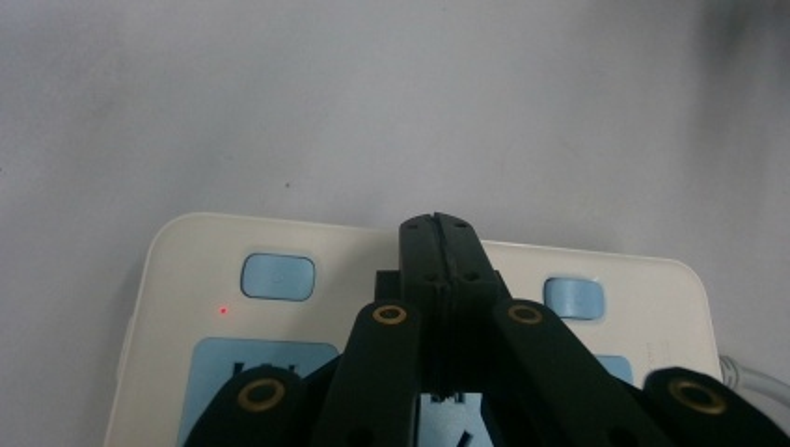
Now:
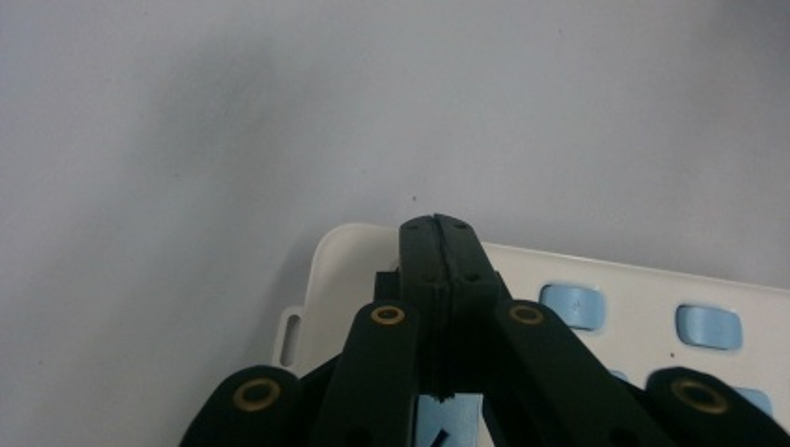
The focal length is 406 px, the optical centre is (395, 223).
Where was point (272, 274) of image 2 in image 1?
[123, 276]
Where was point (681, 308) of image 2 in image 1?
[548, 281]
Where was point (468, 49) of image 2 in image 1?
[348, 27]
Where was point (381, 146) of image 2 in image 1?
[250, 130]
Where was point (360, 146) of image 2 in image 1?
[227, 131]
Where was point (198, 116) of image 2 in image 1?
[28, 100]
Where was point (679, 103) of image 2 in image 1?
[560, 82]
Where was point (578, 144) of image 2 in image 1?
[462, 123]
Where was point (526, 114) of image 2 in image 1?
[408, 94]
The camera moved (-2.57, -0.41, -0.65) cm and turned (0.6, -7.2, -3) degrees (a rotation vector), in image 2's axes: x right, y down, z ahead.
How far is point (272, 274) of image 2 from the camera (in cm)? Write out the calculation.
In image 1: (123, 276)
Lens distortion: small
With the camera's turn undone = (123, 276) rotated by (-0.6, 7.2, 3) degrees = (189, 264)
Shift in x = 189 - 272 = -83 px
Pixels from centre = 189 - 395 = -206 px
Depth = (focal length * move right - pixels from centre * move ahead) / shift = (406 * (-2.57) - (-206) * (-0.65)) / (-83) = (-1043.42 - 133.9) / (-83) = -1177.32 / (-83) = 14.2 cm
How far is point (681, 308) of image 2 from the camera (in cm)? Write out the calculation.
In image 1: (548, 281)
Lens distortion: small
With the camera's turn undone = (548, 281) rotated by (-0.6, 7.2, 3) degrees = (606, 299)
Shift in x = 606 - 681 = -75 px
Pixels from centre = 606 - 395 = 211 px
Depth = (focal length * move right - pixels from centre * move ahead) / shift = (406 * (-2.57) - 211 * (-0.65)) / (-75) = (-1043.42 - (-137.15)) / (-75) = -906.27 / (-75) = 12.1 cm
